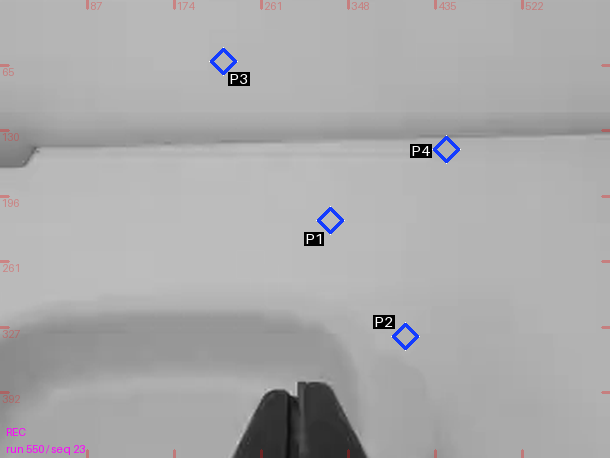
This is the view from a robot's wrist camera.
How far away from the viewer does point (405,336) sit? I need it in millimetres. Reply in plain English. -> It's roughly 384 mm from the lens.
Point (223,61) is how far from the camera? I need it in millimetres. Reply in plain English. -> I'd estimate 560 mm.
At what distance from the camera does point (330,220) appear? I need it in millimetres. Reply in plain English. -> 479 mm or so.
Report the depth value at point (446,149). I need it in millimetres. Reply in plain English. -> Close to 566 mm.
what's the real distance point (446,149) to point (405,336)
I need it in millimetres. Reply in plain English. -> My estimate is 229 mm.
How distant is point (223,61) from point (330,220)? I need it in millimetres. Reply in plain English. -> Around 179 mm.
